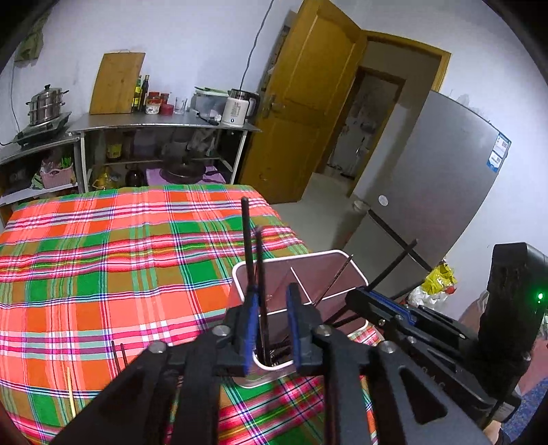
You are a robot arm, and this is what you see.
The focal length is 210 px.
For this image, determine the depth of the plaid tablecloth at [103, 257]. About 0.264 m.
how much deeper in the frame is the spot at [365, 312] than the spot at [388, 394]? About 0.097 m.
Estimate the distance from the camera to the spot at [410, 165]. About 0.809 m.
